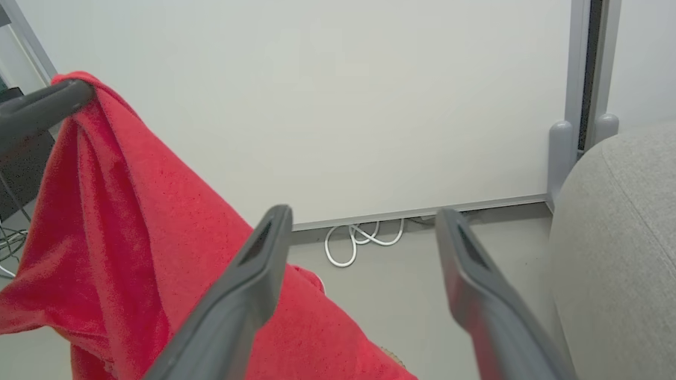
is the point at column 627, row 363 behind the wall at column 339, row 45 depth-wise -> No.
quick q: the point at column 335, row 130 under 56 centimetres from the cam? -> No.
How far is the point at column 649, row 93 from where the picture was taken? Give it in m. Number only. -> 0.596
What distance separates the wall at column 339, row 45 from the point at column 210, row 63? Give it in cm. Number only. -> 24.6
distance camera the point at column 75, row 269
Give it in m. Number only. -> 0.171
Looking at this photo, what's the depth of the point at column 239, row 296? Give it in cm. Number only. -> 7.8
